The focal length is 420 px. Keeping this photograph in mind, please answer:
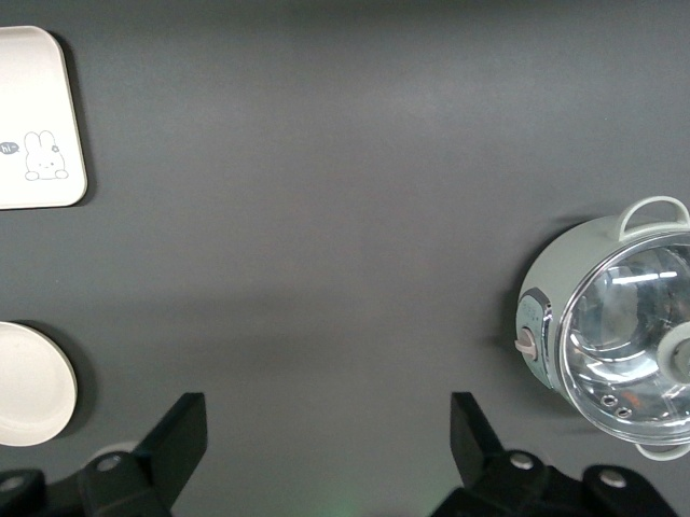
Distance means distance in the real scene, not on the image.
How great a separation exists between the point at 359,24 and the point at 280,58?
10.6cm

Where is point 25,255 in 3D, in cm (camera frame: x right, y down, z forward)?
(-46.2, -0.6, 59.2)

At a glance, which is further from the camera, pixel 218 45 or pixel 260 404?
pixel 260 404

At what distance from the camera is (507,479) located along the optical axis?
0.322ft

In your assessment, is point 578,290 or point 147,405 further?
point 147,405

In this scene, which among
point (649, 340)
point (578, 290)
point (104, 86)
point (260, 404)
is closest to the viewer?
point (578, 290)

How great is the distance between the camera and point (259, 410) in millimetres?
628

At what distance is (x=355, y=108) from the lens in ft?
1.737

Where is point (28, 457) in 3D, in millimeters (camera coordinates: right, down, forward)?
(-513, 317, 665)

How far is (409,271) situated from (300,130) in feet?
0.775

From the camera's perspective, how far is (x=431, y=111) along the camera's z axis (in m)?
0.525

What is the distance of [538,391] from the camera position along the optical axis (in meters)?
0.602

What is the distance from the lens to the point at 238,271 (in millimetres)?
583

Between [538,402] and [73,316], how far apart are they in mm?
694

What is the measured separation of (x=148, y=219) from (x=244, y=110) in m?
0.200

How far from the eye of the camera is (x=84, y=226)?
579 mm

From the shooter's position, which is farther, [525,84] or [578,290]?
[525,84]

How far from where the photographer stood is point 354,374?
0.609m

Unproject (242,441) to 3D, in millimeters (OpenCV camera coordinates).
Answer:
(-163, 280, 641)

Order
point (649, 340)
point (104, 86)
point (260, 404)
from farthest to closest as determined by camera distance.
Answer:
point (260, 404), point (104, 86), point (649, 340)

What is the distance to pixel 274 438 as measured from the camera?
0.638 metres

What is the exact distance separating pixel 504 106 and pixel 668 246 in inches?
9.69

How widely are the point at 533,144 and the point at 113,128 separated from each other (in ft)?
1.795
